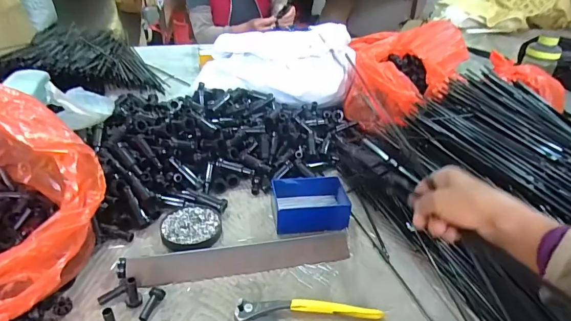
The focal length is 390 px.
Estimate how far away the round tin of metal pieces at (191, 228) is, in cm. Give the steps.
Opposite edges: (159, 228), (222, 228)
True size ≈ 8.9 cm
Size in the image = 222 − 159 = 63 px
Depth = focal length × true size ÷ size in the image = 390 × 8.9 ÷ 63 = 55.1 cm
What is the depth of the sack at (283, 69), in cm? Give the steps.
Opposite edges: (198, 72), (351, 72)
True size ≈ 34.7 cm
Size in the image = 351 − 198 = 153 px
Depth = focal length × true size ÷ size in the image = 390 × 34.7 ÷ 153 = 88.5 cm
